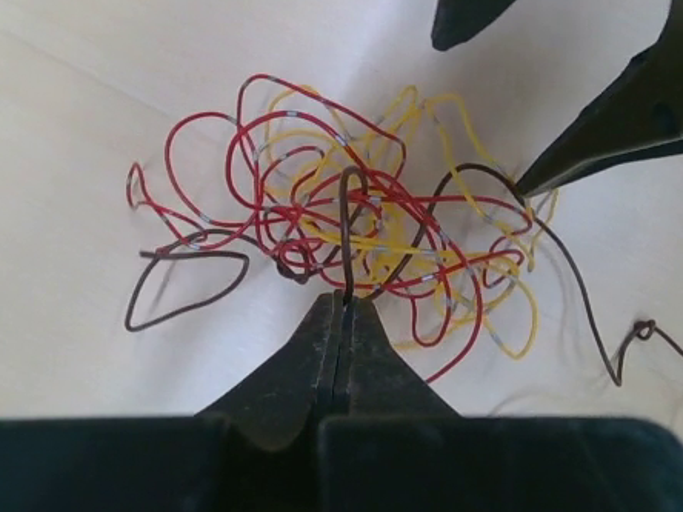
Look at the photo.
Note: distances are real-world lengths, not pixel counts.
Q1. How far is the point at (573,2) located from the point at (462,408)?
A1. 173 millimeters

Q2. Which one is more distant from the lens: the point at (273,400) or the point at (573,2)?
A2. the point at (573,2)

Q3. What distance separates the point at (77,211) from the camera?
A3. 239 millimeters

